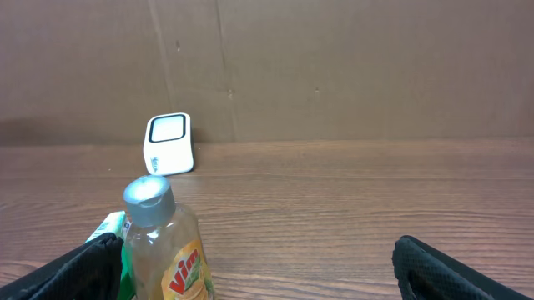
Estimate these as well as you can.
wrist image vertical delta from the gripper axis to the bottle: 4 inches down.
forward distance from the fingertips along the tool axis to the bottle: 3 inches.
L/R of the bottle w.r.t. gripper: Left.
